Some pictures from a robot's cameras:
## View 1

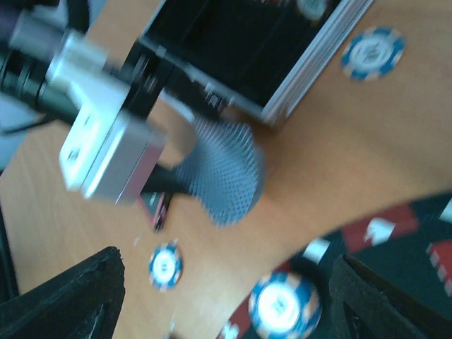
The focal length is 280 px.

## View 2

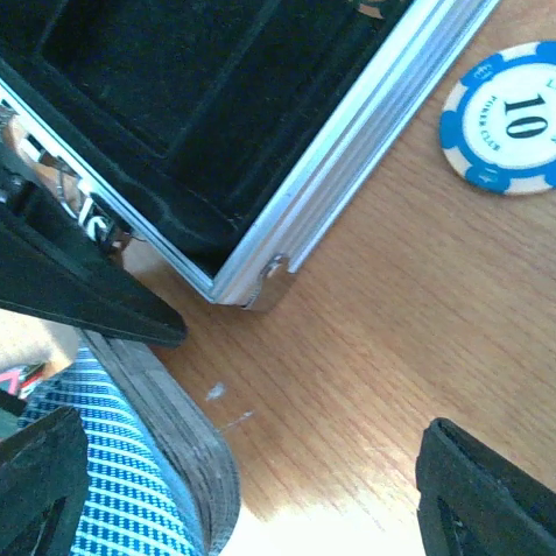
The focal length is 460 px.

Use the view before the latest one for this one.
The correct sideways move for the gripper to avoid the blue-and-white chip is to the left.
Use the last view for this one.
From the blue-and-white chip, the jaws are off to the left as seen in the photo.
